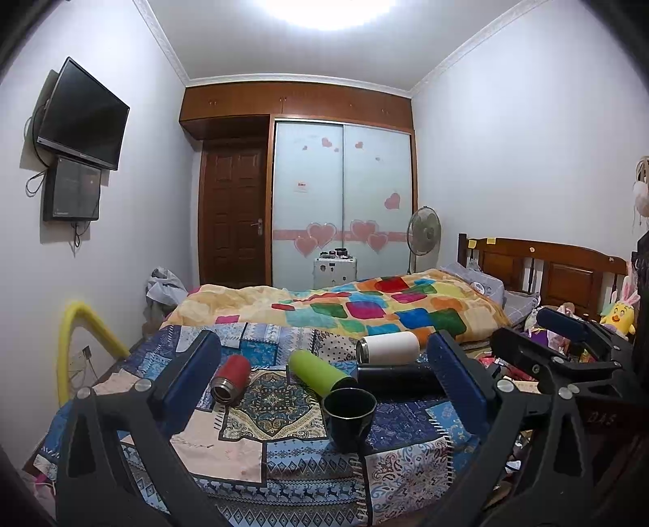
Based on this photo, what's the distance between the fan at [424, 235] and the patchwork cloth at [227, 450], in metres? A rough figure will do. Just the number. 2.07
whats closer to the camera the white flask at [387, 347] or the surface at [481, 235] white flask at [387, 347]
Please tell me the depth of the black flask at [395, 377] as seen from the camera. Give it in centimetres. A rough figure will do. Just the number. 42
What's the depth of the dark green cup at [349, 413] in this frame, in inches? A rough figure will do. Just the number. 13
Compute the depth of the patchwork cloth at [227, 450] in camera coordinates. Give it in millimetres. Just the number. 269
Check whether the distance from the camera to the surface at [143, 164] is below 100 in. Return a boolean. True
